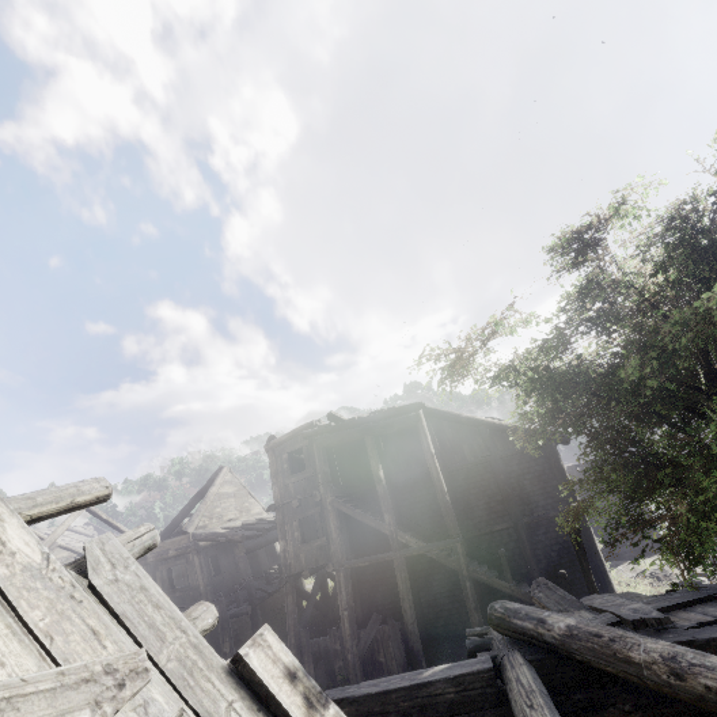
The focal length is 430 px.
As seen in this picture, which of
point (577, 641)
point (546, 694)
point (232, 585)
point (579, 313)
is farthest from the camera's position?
point (232, 585)

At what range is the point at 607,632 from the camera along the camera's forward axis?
4.27m

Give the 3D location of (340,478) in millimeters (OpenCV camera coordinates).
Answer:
(-807, 5711, 19885)

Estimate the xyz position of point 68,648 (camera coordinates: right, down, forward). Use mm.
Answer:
(-1629, 1650, 2414)

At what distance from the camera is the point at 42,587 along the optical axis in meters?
2.64

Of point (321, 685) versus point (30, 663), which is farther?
point (321, 685)

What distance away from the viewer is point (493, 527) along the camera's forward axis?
17665 millimetres

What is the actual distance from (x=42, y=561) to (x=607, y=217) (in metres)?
10.6

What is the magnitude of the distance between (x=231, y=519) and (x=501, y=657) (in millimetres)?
20636

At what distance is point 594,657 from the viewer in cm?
425

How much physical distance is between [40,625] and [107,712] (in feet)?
2.06

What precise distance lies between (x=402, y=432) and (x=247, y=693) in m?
17.4

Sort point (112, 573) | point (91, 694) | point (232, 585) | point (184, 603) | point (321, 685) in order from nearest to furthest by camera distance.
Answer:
point (91, 694) < point (112, 573) < point (321, 685) < point (184, 603) < point (232, 585)

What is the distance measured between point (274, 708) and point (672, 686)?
3.51m

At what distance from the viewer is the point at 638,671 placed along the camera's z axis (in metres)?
3.83

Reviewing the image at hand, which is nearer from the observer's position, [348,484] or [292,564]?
[292,564]

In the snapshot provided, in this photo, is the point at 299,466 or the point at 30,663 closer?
the point at 30,663

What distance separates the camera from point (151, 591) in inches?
119

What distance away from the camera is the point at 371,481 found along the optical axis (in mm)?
19533

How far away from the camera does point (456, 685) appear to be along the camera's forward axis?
15.7ft

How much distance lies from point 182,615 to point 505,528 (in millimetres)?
17236

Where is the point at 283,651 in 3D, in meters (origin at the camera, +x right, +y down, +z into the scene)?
(-0.56, 2.20, 3.12)

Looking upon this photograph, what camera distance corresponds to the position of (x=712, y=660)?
3419 millimetres
